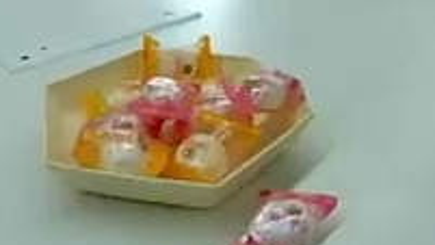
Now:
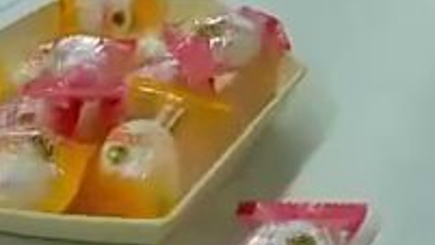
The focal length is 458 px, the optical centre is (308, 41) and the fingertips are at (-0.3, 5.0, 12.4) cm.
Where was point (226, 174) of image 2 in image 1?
[254, 171]
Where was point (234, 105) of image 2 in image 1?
[263, 132]
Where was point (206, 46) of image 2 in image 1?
[249, 93]
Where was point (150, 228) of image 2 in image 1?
[208, 190]
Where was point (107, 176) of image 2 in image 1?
[180, 165]
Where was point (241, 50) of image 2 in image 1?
[272, 99]
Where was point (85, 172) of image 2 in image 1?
[166, 161]
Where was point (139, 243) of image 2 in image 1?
[198, 206]
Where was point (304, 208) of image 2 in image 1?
[300, 195]
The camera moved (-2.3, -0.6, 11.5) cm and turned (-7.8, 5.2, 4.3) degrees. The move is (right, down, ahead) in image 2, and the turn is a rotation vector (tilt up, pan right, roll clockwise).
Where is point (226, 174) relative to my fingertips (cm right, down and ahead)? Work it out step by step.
Same point in image 1: (254, 171)
Lens distortion: small
Without the rotation = (254, 171) rotated by (7.8, -5.2, -4.3) degrees = (221, 112)
Shift in y = 112 - 174 = -62 px
Pixels from centre = 112 - 41 = 71 px
Depth = (focal length × move down - pixels from centre × move ahead) / shift = (458 × (-0.6) - 71 × 11.5) / (-62) = (-274.8 - 816.5) / (-62) = -1091.3 / (-62) = 17.6 cm
Right of the camera ≈ -3.3 cm
Down from the camera ≈ 5.3 cm
Offset = (right, down, depth) - fingertips = (-3.3, 5.3, 17.6) - (-0.3, 5.0, 12.4) = (-3.0, 0.3, 5.2) cm
Between the fingers? no
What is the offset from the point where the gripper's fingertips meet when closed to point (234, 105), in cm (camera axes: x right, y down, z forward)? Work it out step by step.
Same point in image 1: (263, 132)
Lens distortion: small
Without the rotation = (263, 132) rotated by (7.8, -5.2, -4.3) degrees = (226, 74)
Shift in y = 74 - 105 = -31 px
Pixels from centre = 74 - 41 = 33 px
Depth = (focal length × move down - pixels from centre × move ahead) / shift = (458 × (-0.6) - 33 × 11.5) / (-31) = (-274.8 - 379.5) / (-31) = -654.3 / (-31) = 21.1 cm
Right of the camera = (x - centre x) × depth / focal length = (234 - 308) × 21.1 / 458 = -3.4 cm
Down from the camera = (y - centre y) × depth / focal length = (105 - 41) × 21.1 / 458 = 2.9 cm
Offset = (right, down, depth) - fingertips = (-3.4, 2.9, 21.1) - (-0.3, 5.0, 12.4) = (-3.1, -2.1, 8.7) cm
Between the fingers? no
